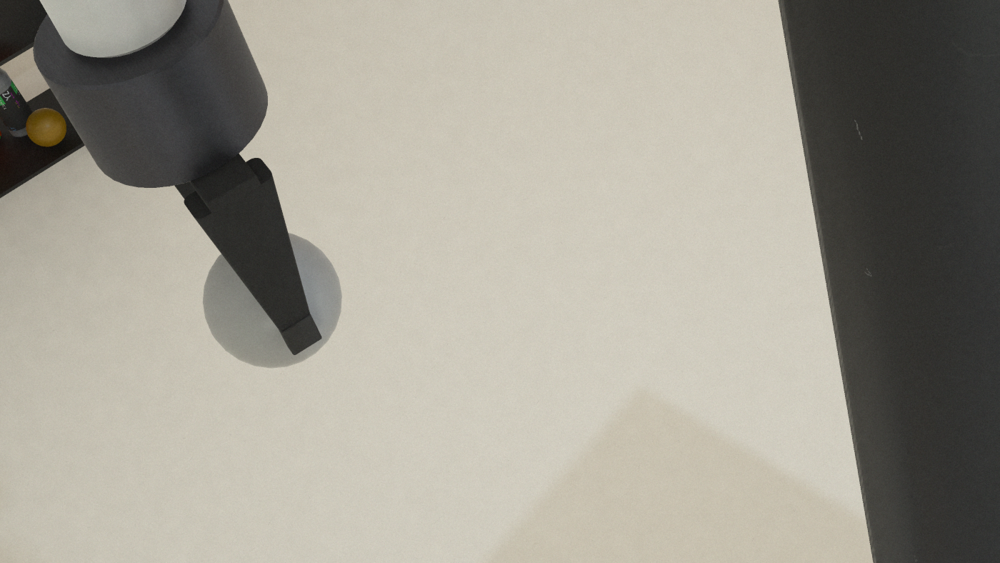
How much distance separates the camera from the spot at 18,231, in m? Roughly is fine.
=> 2.1
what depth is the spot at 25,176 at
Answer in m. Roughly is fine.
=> 2.2
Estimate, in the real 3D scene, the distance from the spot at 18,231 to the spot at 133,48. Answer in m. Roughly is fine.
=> 1.8
